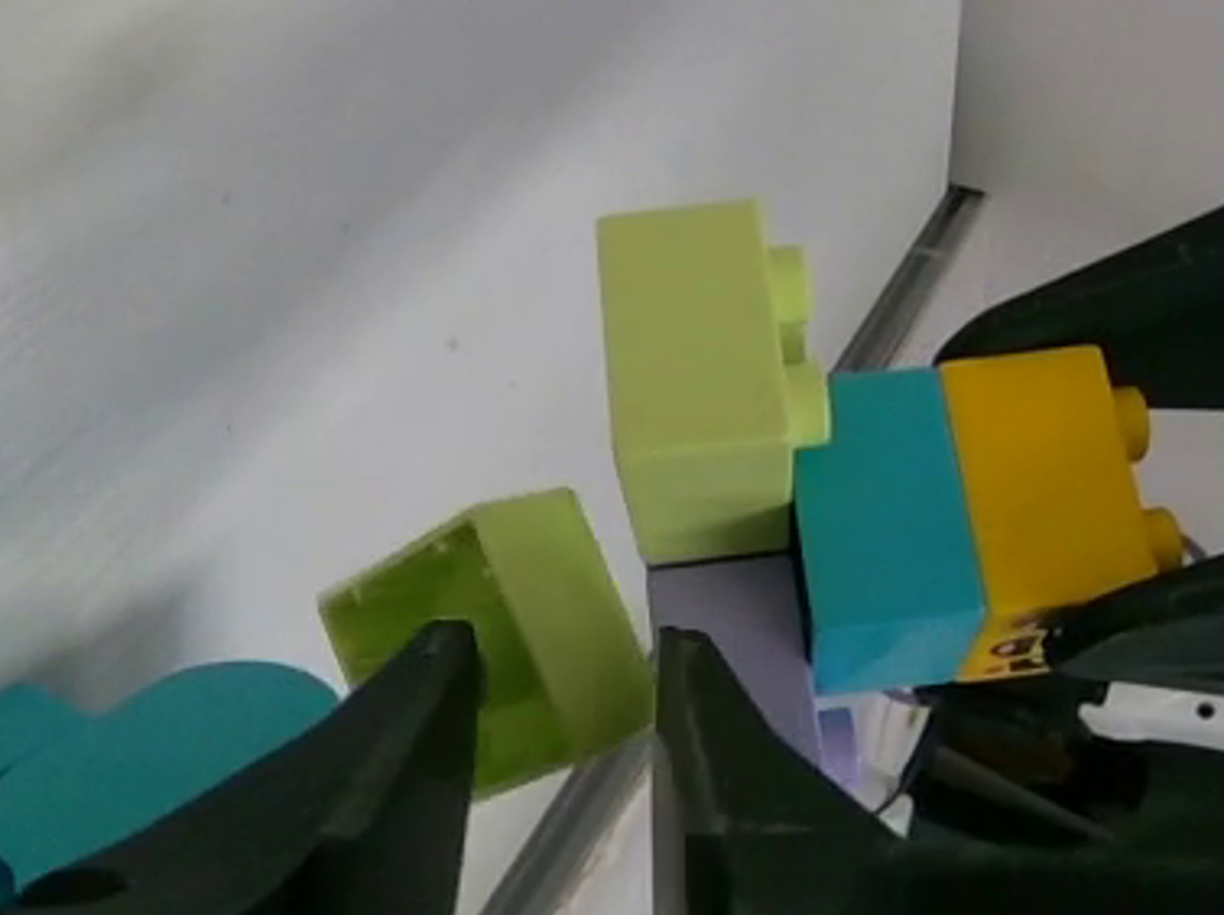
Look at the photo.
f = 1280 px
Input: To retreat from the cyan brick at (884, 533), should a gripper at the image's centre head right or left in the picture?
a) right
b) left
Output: b) left
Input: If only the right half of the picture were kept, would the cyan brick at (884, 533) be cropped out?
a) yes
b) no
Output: b) no
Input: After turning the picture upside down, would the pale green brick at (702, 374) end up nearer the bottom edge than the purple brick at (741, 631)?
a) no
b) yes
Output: b) yes
